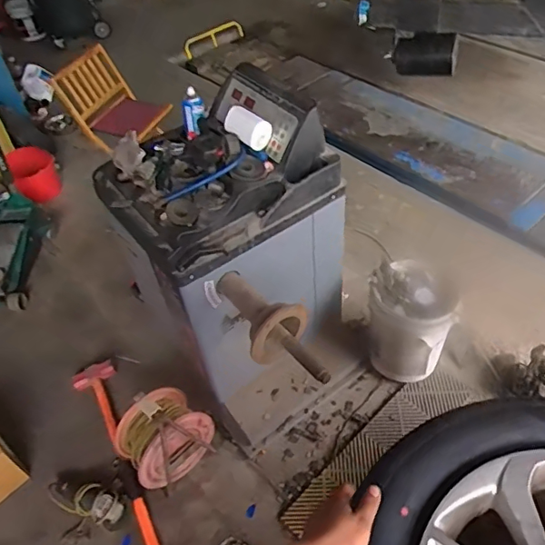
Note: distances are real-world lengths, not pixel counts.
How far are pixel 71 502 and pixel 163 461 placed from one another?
0.364 meters

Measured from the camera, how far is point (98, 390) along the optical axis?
197.0cm

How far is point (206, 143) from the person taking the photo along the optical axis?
54.55 inches

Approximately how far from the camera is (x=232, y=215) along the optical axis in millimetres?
1349

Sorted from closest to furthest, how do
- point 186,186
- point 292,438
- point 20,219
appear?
point 186,186 → point 292,438 → point 20,219

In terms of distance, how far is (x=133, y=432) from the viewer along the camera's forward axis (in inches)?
62.81

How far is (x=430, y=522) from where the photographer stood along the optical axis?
0.700 meters

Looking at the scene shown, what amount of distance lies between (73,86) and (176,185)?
3.913 feet

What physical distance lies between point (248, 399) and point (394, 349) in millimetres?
526

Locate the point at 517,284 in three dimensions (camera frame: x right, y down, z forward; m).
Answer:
(1.027, 0.051, 2.114)

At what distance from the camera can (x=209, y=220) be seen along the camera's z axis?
1328mm

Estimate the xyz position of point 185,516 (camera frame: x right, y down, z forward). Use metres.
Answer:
(-0.266, 0.751, 1.591)

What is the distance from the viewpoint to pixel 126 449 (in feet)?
5.309

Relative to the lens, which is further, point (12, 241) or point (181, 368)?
point (12, 241)

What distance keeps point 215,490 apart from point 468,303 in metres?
1.229

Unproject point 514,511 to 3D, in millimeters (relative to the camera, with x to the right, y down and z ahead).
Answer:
(335, 331, 698)

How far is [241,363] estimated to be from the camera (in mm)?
1599

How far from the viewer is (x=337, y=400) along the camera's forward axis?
1.795 metres

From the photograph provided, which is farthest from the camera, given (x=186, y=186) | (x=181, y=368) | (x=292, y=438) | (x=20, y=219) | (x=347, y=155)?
(x=347, y=155)

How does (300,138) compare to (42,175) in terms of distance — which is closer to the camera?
(300,138)

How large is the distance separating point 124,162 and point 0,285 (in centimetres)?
112.6

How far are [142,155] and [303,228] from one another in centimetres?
47.9

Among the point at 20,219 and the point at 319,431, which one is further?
the point at 20,219
